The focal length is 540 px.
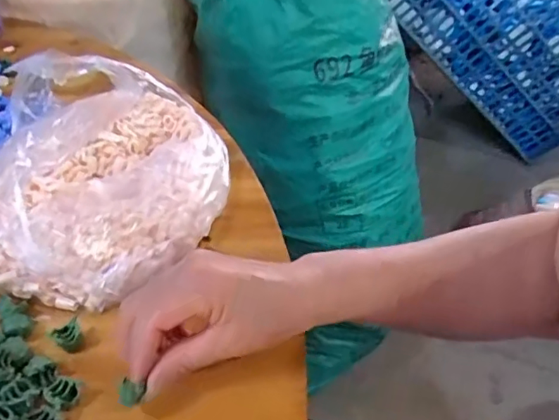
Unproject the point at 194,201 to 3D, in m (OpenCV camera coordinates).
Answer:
(-0.064, -0.006, 0.411)

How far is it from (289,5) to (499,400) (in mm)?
923

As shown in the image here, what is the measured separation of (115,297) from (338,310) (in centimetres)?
15.2

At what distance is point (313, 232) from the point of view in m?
0.97

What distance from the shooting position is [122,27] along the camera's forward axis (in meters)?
0.81

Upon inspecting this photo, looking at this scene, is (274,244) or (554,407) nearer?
(274,244)

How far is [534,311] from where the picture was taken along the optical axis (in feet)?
1.24

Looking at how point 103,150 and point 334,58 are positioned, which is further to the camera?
point 334,58

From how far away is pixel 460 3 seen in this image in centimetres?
157.2

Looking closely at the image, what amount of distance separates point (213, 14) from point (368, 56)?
0.784 feet

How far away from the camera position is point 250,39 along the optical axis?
0.80 meters

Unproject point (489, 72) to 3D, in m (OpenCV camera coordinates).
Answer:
(0.621, -0.403, 1.618)

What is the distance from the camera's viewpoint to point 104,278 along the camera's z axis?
14.39 inches

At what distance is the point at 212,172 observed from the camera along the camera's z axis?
0.44m

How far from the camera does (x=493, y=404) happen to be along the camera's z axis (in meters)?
1.16

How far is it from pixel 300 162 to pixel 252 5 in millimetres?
242

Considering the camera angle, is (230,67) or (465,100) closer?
(230,67)

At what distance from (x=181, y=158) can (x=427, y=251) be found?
0.20 meters

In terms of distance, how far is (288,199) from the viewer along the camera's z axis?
0.92 meters

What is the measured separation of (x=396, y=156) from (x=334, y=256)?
63.2cm

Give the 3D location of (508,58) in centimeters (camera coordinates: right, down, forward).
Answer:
(66.0, -43.5, 157.7)

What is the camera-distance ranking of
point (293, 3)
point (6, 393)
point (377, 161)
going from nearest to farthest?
point (6, 393) → point (293, 3) → point (377, 161)

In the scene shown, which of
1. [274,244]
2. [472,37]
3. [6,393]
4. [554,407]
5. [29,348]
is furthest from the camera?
[472,37]
